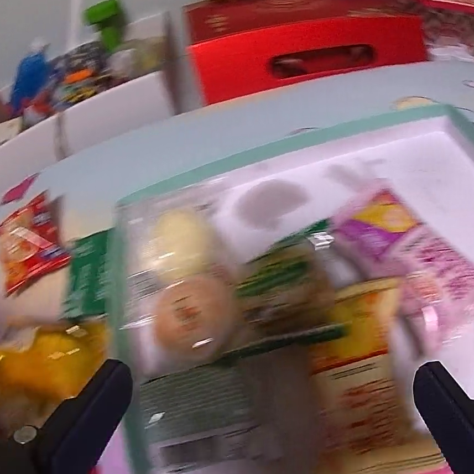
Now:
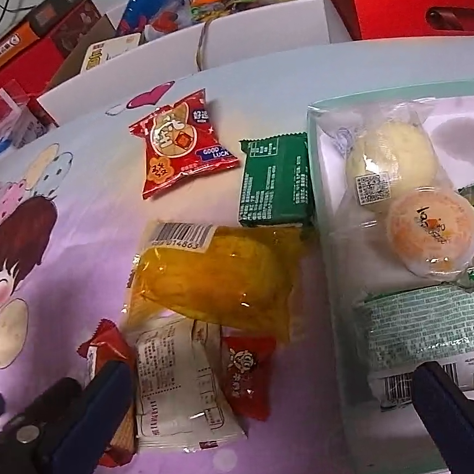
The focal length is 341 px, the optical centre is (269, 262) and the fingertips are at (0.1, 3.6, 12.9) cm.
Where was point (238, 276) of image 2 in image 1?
[53, 368]
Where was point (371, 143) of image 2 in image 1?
[150, 238]
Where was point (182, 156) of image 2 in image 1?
[28, 258]
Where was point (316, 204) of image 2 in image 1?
[111, 300]
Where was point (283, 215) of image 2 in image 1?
[90, 311]
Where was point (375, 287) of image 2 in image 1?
[154, 370]
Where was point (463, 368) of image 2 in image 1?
[222, 440]
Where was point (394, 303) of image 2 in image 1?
[165, 385]
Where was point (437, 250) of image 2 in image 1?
[188, 338]
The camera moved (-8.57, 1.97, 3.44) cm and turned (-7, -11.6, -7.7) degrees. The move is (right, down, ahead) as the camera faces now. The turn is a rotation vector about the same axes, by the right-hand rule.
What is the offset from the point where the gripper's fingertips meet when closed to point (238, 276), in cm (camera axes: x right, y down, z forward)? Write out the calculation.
Match in image 1: (53, 368)
Lens distortion: too large to triangulate
Depth ≈ 16.4 cm
Right of the camera = (x − centre x) × depth ÷ focal length = (238 − 269) × 16.4 ÷ 341 = -1.5 cm
Down from the camera = (y − centre y) × depth ÷ focal length = (276 − 262) × 16.4 ÷ 341 = 0.7 cm
From the fingertips = (right, down, depth) − fingertips = (-1.5, 0.7, 16.4) − (0.1, 3.6, 12.9) = (-1.6, -2.9, 3.5) cm
Between the fingers? no
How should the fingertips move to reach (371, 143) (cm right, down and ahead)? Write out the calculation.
Match in image 1: (150, 238)
Lens distortion: too large to triangulate
Depth ≈ 18.1 cm
Right of the camera ≈ 5.9 cm
Down from the camera ≈ -6.9 cm
From the fingertips = (right, down, depth) − fingertips = (5.9, -6.9, 18.1) − (0.1, 3.6, 12.9) = (5.8, -10.5, 5.2) cm
Between the fingers? no
